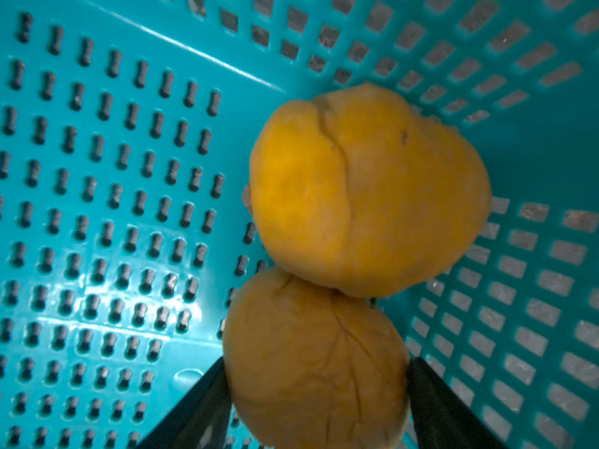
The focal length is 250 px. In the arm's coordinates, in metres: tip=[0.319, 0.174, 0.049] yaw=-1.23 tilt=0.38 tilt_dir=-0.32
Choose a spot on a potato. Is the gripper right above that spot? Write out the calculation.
Potato: pixel (316, 342)
Spot straight below the gripper: (326, 368)
Error right in the picture ~ -0.007 m
Error up in the picture ~ 0.019 m
Picture right, in the arm's axes = (cos(yaw), sin(yaw)) = (cos(-1.23), sin(-1.23)) = (0.334, -0.942)
Picture up, in the arm's axes = (-sin(yaw), cos(yaw)) = (0.942, 0.334)
Move = error right * picture right + error up * picture up = -0.007 * (0.334, -0.942) + 0.019 * (0.942, 0.334) = (0.016, 0.013) m
Goal = tip + move = (0.319, 0.174) + (0.016, 0.013) = (0.335, 0.187) m
Length of the move = sqrt(0.016**2 + 0.013**2) = 0.021 m
Lined up (within 0.02 m)? 0.021 >= 0.02, so no
